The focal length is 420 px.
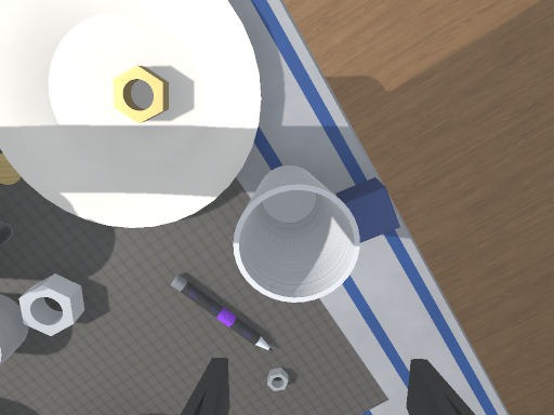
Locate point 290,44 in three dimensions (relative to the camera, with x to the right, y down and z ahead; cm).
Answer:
(0.9, -11.2, 28.9)

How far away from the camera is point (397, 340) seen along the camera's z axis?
0.358 metres

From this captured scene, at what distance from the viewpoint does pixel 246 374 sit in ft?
1.200

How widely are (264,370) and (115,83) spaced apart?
258mm

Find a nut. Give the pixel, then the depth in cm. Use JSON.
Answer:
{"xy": [127, 99], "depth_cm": 28.3}

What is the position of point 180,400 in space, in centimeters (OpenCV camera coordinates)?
(-8.6, 17.1, 37.2)

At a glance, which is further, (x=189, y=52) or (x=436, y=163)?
(x=436, y=163)

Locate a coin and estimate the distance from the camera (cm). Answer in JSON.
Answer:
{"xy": [8, 172], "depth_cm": 30.9}

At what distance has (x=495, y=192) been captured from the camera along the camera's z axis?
45.28 inches

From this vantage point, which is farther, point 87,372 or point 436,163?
point 436,163

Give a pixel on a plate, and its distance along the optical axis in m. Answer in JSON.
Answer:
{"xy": [101, 143], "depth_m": 0.302}

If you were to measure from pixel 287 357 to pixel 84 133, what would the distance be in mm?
241

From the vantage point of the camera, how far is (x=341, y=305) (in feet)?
1.141

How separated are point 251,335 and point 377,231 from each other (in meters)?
0.135

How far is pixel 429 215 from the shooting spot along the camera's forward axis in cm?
116.6

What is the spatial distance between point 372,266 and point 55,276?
252 mm

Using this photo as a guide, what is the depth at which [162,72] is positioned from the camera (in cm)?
28.9

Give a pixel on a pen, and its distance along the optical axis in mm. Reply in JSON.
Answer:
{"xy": [219, 311], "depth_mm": 337}

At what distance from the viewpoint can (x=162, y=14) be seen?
0.906 feet

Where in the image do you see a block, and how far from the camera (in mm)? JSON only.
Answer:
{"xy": [370, 209], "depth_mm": 291}

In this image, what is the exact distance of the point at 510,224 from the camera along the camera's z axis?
3.862 feet

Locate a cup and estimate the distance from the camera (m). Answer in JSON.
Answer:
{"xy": [295, 238], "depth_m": 0.297}
